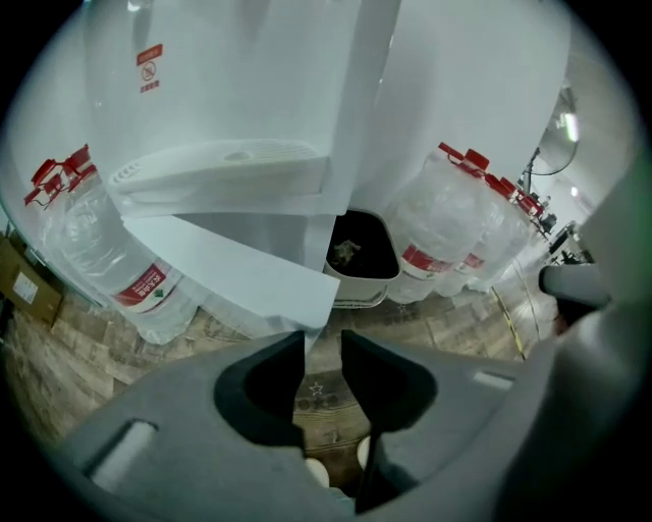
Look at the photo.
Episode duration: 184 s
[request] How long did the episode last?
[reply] 184 seconds
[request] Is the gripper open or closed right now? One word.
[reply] Open
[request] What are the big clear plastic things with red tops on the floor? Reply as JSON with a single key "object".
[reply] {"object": "large water bottles"}
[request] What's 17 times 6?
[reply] 17 times 6 is 102.
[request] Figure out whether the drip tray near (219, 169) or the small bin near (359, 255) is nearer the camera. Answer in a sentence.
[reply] Looking at the small bin near (359, 255) and the drip tray near (219, 169), what sits nearer the lens is the drip tray.
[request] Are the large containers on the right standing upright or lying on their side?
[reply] standing upright
